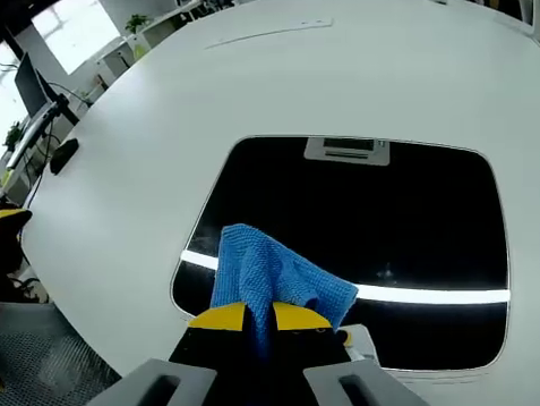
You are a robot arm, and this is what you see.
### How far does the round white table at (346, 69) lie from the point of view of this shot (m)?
0.257

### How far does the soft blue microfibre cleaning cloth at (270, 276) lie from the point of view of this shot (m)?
0.112

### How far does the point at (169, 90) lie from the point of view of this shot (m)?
0.376

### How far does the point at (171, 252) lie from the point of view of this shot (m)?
0.178

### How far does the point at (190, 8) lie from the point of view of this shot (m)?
2.659

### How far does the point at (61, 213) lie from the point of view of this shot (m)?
0.275

